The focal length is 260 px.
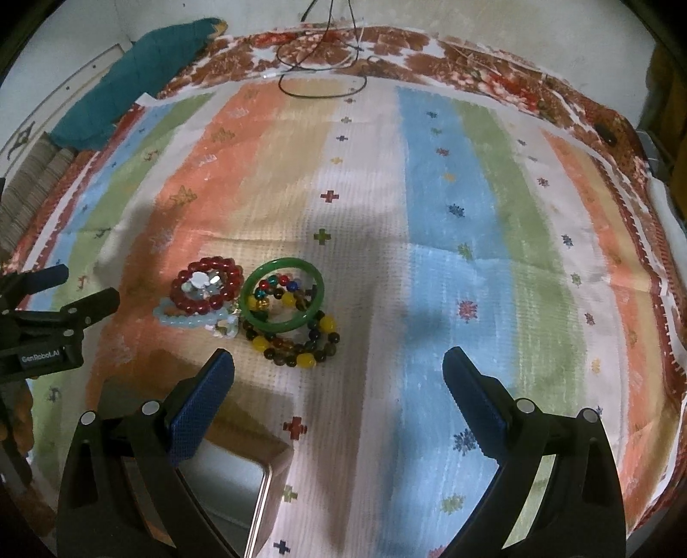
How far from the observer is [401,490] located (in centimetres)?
15.1

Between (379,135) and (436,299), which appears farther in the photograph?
(379,135)

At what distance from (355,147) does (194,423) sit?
33.8 cm

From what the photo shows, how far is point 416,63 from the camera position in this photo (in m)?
0.463

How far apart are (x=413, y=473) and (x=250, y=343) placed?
0.170 metres

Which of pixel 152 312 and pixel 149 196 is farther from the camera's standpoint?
pixel 149 196

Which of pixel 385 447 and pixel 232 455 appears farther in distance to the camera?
pixel 385 447

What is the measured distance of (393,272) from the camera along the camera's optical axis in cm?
23.1

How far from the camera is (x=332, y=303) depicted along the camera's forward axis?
0.733 ft

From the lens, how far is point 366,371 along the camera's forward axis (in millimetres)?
196

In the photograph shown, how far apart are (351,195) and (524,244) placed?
20.9 centimetres

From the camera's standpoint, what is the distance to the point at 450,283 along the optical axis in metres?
0.228

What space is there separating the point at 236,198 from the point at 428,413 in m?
0.293

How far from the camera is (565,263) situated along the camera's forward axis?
0.246 meters

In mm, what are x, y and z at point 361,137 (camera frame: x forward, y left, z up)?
(325, -26, 198)

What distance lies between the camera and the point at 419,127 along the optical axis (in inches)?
13.55

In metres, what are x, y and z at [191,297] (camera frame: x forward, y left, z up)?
(0.218, 0.141, -0.015)

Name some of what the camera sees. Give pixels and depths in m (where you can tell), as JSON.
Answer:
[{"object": "red bead bracelet", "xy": [205, 286]}, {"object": "metal tin", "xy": [241, 485], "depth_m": 0.104}, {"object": "pale blue bead strand", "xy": [185, 319]}, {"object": "dark-and-yellow bead bracelet", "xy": [296, 345]}, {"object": "smooth green bangle", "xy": [281, 296]}, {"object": "striped bedspread", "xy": [451, 214], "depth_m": 0.266}]
